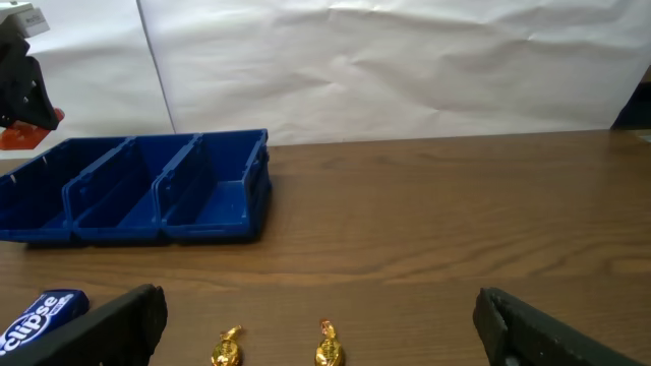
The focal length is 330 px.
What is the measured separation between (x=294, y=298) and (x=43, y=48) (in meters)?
0.575

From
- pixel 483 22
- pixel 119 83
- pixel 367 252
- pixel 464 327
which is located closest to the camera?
pixel 464 327

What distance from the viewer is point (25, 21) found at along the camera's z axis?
34.1 centimetres

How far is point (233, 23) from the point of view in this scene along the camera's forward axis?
50.5 cm

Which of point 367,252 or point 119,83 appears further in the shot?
point 119,83

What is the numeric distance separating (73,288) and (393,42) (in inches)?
20.79

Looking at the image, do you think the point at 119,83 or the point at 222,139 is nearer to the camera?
the point at 222,139

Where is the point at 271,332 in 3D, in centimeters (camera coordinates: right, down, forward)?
(-4.5, 12.5, 28.2)

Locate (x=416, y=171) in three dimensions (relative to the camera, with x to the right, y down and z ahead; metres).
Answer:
(0.143, -0.023, 0.513)

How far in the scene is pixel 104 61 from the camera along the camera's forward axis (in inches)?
21.07

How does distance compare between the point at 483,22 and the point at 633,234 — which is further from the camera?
the point at 483,22

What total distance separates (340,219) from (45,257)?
34.5 cm

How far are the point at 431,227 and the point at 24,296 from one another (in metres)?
0.436

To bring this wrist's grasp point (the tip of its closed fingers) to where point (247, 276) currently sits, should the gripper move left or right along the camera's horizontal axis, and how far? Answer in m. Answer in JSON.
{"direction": "left", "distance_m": 0.078}

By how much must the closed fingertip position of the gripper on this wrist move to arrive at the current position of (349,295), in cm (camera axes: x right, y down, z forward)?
(2.4, 7.2, 21.3)

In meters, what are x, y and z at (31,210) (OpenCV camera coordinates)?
(-0.359, 0.030, 0.406)

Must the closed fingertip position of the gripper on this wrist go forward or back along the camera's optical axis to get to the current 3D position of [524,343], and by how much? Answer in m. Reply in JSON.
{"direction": "back", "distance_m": 0.021}

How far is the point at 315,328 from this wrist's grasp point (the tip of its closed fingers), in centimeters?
20.6

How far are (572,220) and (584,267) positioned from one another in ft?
0.279

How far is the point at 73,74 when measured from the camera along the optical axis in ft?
1.801

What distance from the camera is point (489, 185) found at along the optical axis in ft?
1.534

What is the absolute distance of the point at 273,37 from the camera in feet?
1.689

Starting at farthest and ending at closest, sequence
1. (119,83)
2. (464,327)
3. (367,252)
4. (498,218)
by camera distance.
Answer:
1. (119,83)
2. (498,218)
3. (367,252)
4. (464,327)

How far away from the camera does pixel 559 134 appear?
0.609 m

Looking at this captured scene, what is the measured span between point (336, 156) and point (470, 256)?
291 millimetres

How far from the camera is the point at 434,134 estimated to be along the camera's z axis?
617mm

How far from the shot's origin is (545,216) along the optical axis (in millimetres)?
402
